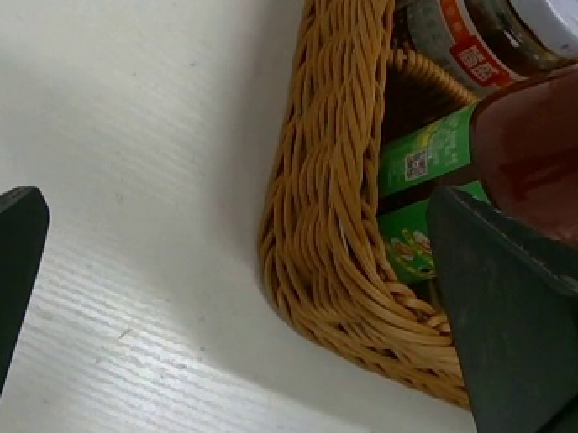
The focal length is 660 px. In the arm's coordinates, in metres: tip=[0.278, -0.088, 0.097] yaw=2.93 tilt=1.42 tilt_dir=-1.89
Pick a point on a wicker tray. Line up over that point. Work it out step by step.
Wicker tray: pixel (331, 284)
Going straight down, the gripper lands at: (80, 286)
Offset right in the image ~ 0.070 m
Offset up in the image ~ 0.003 m
Image right, in the arm's axes = (cos(yaw), sin(yaw)) = (cos(2.93), sin(2.93)) = (-0.978, 0.210)
Image up, in the arm's axes = (-sin(yaw), cos(yaw)) = (-0.210, -0.978)
Move = offset right * image right + offset up * image up = 0.070 * (-0.978, 0.210) + 0.003 * (-0.210, -0.978) = (-0.069, 0.012) m
New position = tip + move = (0.278, -0.088) + (-0.069, 0.012) = (0.209, -0.076) m
Distance to move = sqrt((-0.069)**2 + 0.012**2) = 0.070 m
Lined up before the move (within 0.02 m)? 0.070 >= 0.02, so no
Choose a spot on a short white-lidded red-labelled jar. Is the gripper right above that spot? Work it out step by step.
Short white-lidded red-labelled jar: pixel (514, 10)
Going straight down, the gripper lands at: (80, 286)
Offset right in the image ~ 0.121 m
Offset up in the image ~ 0.105 m
Image right, in the arm's axes = (cos(yaw), sin(yaw)) = (cos(2.93), sin(2.93)) = (-0.978, 0.210)
Image up, in the arm's axes = (-sin(yaw), cos(yaw)) = (-0.210, -0.978)
Move = offset right * image right + offset up * image up = 0.121 * (-0.978, 0.210) + 0.105 * (-0.210, -0.978) = (-0.140, -0.077) m
New position = tip + move = (0.278, -0.088) + (-0.140, -0.077) = (0.138, -0.165) m
Distance to move = sqrt((-0.140)**2 + (-0.077)**2) = 0.160 m
Lined up (within 0.02 m)? 0.160 >= 0.02, so no
